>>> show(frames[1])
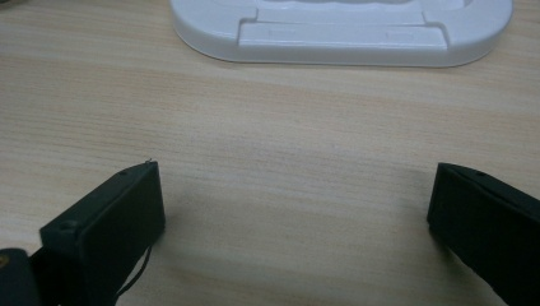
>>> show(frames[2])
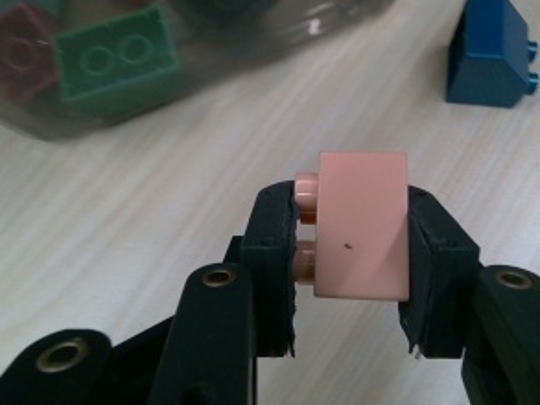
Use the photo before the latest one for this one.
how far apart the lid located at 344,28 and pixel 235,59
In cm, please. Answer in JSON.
{"estimate_cm": 5.3}
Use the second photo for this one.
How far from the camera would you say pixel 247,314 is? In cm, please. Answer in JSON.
{"estimate_cm": 6.3}
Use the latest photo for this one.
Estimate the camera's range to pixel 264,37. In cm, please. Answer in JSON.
{"estimate_cm": 17.6}
